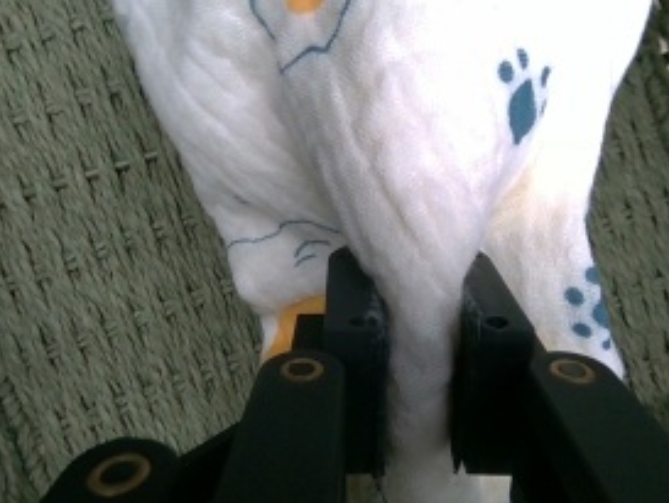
<question>Quick one: depth of the white cloth seen at (x=403, y=143)? Report lengths in cm.</question>
<answer>8cm from the camera.</answer>
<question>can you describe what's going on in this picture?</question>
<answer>a black gripper is pinching a bunched-up white cloth between its two jaws. the cloth has blue paw prints, thin blue lines and some orange patches on it. underneath is a greenish-grey woven surface.</answer>
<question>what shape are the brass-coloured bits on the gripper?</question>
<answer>round, like rings</answer>
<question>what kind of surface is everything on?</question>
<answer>a greenish-grey woven surface</answer>
